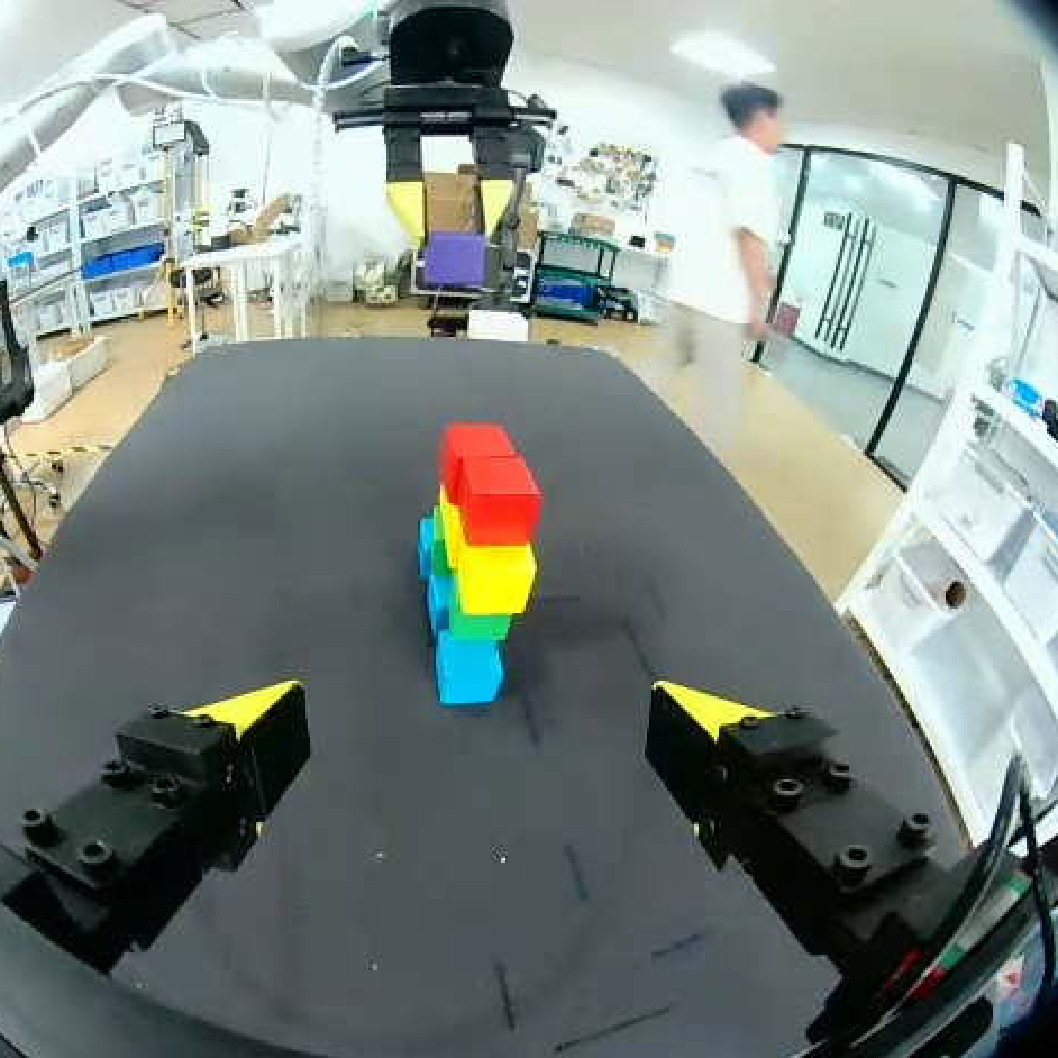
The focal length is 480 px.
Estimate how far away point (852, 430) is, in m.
2.977
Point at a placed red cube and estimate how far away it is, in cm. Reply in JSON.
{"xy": [468, 439], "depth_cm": 23.3}
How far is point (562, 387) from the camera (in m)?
0.607
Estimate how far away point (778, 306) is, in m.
3.614
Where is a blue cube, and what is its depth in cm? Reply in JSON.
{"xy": [468, 663], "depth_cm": 23.6}
